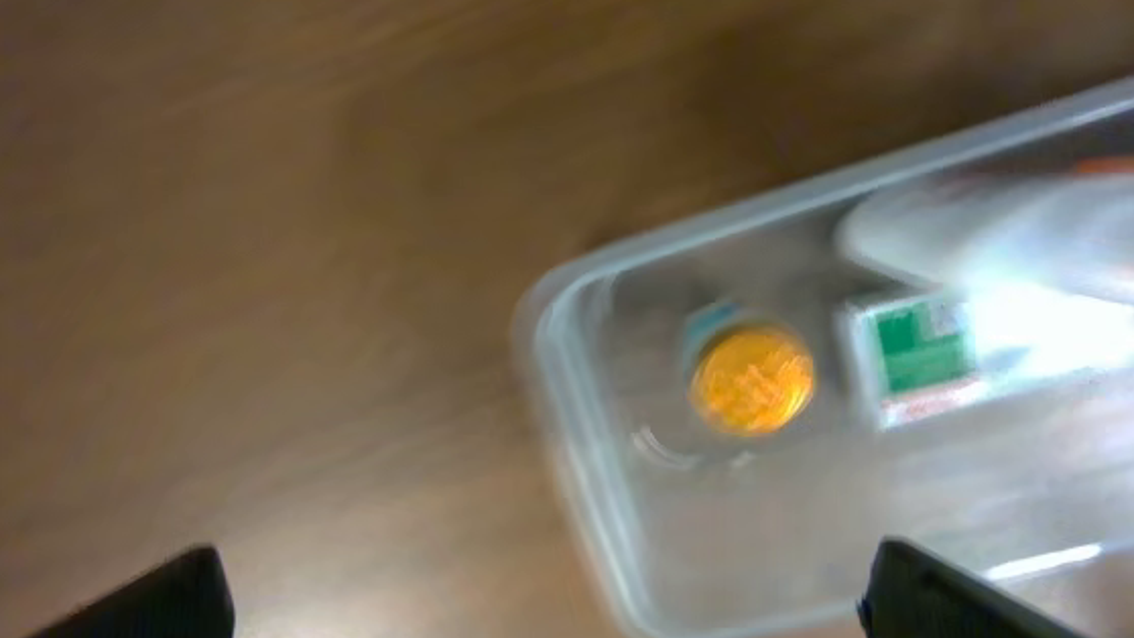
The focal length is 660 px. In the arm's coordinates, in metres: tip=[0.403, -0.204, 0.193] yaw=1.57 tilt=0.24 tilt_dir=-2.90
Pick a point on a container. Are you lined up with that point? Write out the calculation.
Container: at (730, 525)
Spot straight below the gripper: (580, 321)
Offset right in the picture ≈ 0.073 m
Offset up in the picture ≈ -0.098 m
Picture right, in the arm's axes = (cos(yaw), sin(yaw)) = (cos(1.57), sin(1.57)) = (0.001, 1.000)
Picture up, in the arm's axes = (-sin(yaw), cos(yaw)) = (-1.000, 0.001)
Move = offset right · picture right + offset up · picture up = 0.073 · (0.001, 1.000) + (-0.098) · (-1.000, 0.001) = (0.098, 0.073) m
Goal = tip + move = (0.403, -0.204) + (0.098, 0.073) = (0.501, -0.131) m
Length of the move = √(0.098² + 0.073²) = 0.122 m
Lined up (within 0.02 m)? 0.122 ≥ 0.02, so no
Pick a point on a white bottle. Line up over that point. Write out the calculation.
White bottle: at (1088, 234)
Spot straight below the gripper: (580, 321)
Offset right in the picture ≈ 0.124 m
Offset up in the picture ≈ 0.046 m
Picture right, in the arm's axes = (cos(yaw), sin(yaw)) = (cos(1.57), sin(1.57)) = (0.001, 1.000)
Picture up, in the arm's axes = (-sin(yaw), cos(yaw)) = (-1.000, 0.001)
Move = offset right · picture right + offset up · picture up = 0.124 · (0.001, 1.000) + 0.046 · (-1.000, 0.001) = (-0.046, 0.124) m
Goal = tip + move = (0.403, -0.204) + (-0.046, 0.124) = (0.357, -0.080) m
Length of the move = √((-0.046)² + 0.124²) = 0.132 m
Lined up before moving (within 0.02 m)? 0.132 ≥ 0.02, so no
